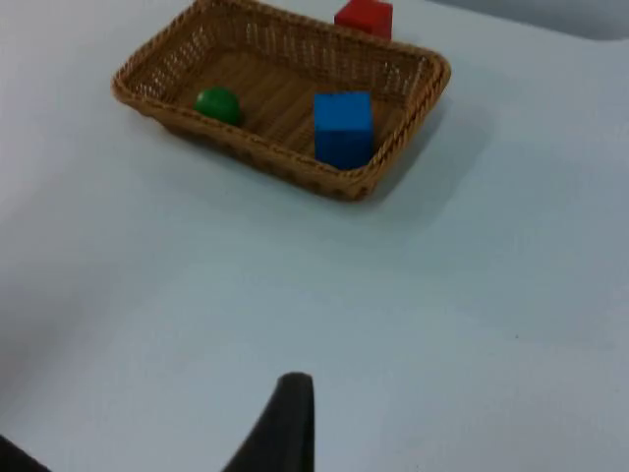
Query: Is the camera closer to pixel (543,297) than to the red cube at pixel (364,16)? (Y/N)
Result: Y
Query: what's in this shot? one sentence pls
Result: A brown wicker basket holding a green ball and a blue cube sits on a white table, with a red block just behind it and part of a dark gripper at the bottom edge.
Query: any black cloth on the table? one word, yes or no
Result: No
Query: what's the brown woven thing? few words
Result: a shallow wicker basket
